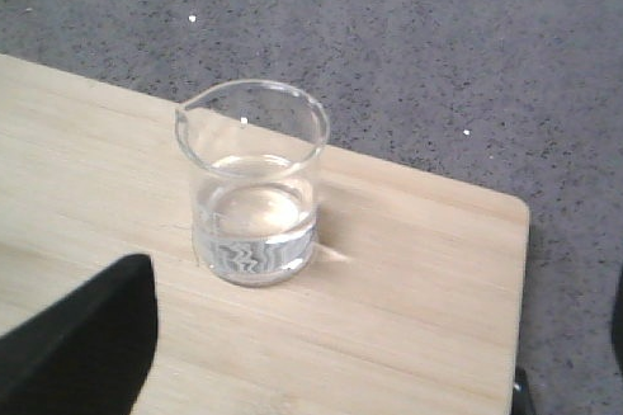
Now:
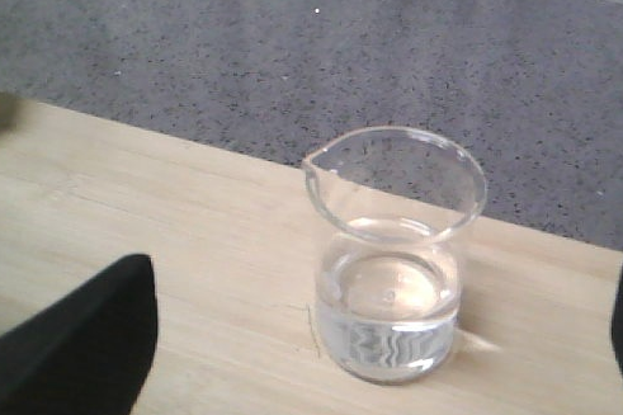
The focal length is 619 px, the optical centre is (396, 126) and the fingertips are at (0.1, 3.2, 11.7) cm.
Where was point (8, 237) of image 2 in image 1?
out of view
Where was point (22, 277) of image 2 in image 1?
out of view
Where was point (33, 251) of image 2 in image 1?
out of view
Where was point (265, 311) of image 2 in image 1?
[154, 230]
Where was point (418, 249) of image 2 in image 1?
[283, 179]
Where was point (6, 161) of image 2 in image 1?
out of view
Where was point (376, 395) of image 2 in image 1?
[242, 295]
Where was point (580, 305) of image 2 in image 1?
[422, 225]
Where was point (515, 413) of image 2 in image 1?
[353, 307]
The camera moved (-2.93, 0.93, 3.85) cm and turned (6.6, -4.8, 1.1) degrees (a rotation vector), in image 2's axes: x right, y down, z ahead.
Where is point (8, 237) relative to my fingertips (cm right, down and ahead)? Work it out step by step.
In image 1: out of view, so can't triangulate
Depth by eye ≈ 21.8 cm
Right of the camera ≈ -13.5 cm
Down from the camera ≈ 3.9 cm
From the fingertips = (right, down, depth) - fingertips = (-13.5, 3.9, 21.8) - (0.1, 3.2, 11.7) = (-13.6, 0.7, 10.1) cm
Between the fingers? no
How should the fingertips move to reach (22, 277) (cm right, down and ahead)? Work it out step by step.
In image 1: out of view, so can't triangulate
Depth by eye ≈ 20.4 cm
Right of the camera = (x - centre x) * depth / focal length = (22 - 396) * 20.4 / 619 = -12.3 cm
Down from the camera = (y - centre y) * depth / focal length = (277 - 126) * 20.4 / 619 = 5.0 cm
From the fingertips = (right, down, depth) - fingertips = (-12.3, 5.0, 20.4) - (0.1, 3.2, 11.7) = (-12.4, 1.8, 8.7) cm
Between the fingers? no
